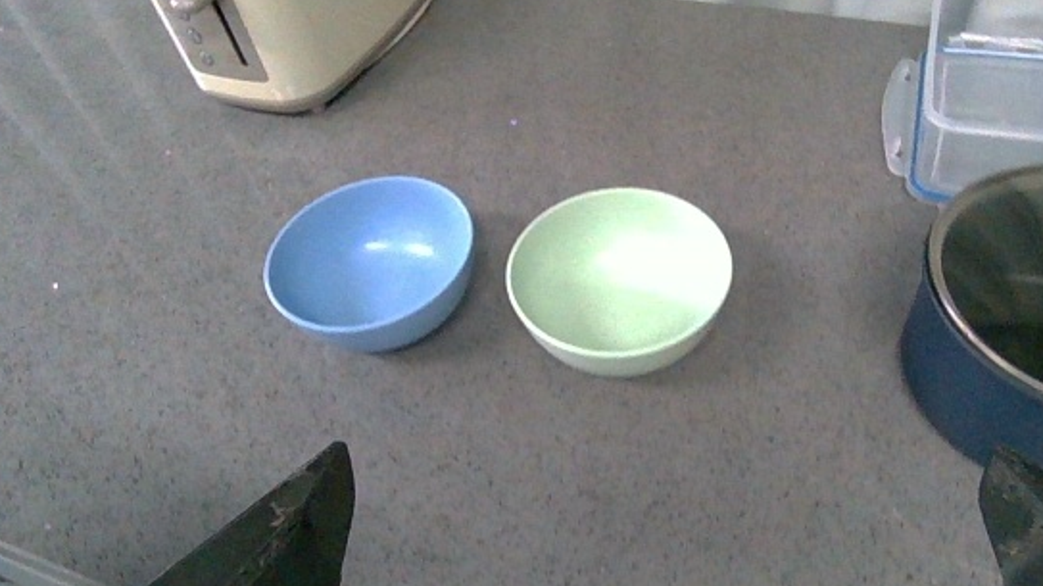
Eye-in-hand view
Panning which way, right or left, would be a mistake if you want the blue bowl at (365, 271) centred in the shot?
right
If the camera rolled a half turn around its lens axis, which side of the image would the handle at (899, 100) be on, left or right?
left
